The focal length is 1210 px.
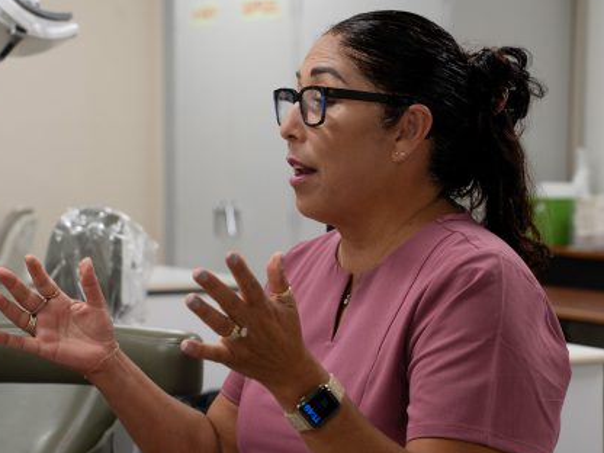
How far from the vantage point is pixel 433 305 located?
1.15 metres

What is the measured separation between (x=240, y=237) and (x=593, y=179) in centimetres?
145

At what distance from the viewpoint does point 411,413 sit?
1111mm

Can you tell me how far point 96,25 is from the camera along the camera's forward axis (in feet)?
18.7

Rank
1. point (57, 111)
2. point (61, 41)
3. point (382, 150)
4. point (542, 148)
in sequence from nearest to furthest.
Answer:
1. point (382, 150)
2. point (61, 41)
3. point (542, 148)
4. point (57, 111)

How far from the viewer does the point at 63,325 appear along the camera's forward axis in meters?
1.25

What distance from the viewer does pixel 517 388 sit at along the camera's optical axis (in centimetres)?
110

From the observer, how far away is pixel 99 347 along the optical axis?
1.24 m

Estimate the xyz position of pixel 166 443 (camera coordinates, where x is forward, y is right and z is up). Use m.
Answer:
(1.36, -0.15, -0.24)

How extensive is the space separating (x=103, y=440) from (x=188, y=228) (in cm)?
336

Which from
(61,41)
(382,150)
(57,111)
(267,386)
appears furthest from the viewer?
(57,111)

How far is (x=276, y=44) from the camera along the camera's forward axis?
186 inches

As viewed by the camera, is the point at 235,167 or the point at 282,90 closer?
the point at 282,90

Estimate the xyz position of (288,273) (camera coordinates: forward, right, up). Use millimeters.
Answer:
(1406, -16, -55)

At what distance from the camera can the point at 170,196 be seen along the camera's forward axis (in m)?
5.80

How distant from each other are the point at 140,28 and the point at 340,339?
15.8 feet

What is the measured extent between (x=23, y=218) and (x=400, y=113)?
7.84 ft

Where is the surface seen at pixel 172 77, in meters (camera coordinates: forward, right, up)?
(5.85, -0.63, 0.72)

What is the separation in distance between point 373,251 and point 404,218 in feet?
0.16

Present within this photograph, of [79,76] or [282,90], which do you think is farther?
[79,76]

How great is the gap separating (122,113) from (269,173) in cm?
132

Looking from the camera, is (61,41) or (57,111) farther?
(57,111)

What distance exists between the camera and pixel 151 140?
593cm
